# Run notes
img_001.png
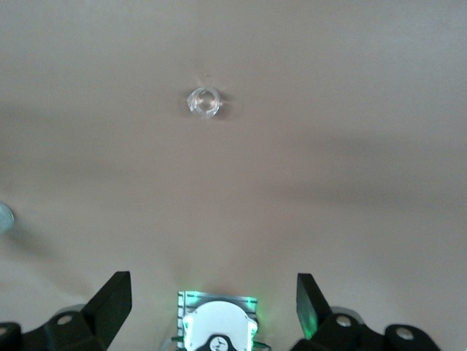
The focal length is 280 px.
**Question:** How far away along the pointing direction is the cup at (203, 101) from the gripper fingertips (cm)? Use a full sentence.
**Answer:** To be level with the cup at (203, 101), the gripper must still advance 37.4 cm.

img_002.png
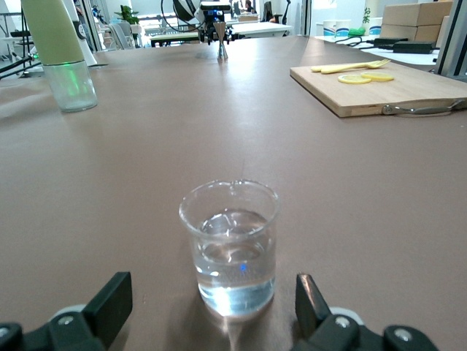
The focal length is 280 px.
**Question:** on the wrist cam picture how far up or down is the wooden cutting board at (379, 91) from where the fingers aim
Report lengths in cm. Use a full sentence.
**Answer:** To bring the jaws onto the wooden cutting board at (379, 91) vertically in the wrist view, the gripper should travel 16.0 cm up.

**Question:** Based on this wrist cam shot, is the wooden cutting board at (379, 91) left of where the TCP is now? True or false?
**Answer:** false

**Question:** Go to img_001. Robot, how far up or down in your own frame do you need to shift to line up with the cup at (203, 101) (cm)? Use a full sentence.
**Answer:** Aligning the fingers with the cup at (203, 101), as seen in the wrist camera, takes a vertical move of 15.4 cm up.

